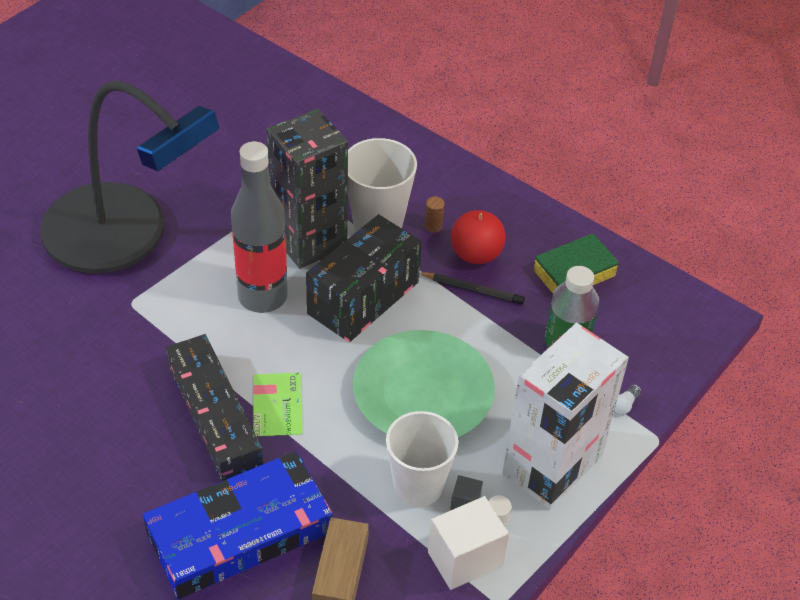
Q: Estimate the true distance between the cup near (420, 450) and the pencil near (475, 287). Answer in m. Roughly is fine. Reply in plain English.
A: Estimated: 0.3 m.
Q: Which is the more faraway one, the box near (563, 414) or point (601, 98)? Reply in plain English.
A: Point (601, 98) is the farther one.
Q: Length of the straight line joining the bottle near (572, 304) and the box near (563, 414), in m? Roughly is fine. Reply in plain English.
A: I'd say 0.2 m.
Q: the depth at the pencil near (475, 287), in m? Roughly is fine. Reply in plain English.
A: I'd estimate 1.6 m.
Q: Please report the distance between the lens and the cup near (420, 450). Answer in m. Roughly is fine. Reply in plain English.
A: Close to 1.4 m.
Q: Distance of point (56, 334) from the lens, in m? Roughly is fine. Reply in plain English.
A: I'd say 1.5 m.
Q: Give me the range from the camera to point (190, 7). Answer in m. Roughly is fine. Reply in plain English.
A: It's roughly 2.0 m from the lens.
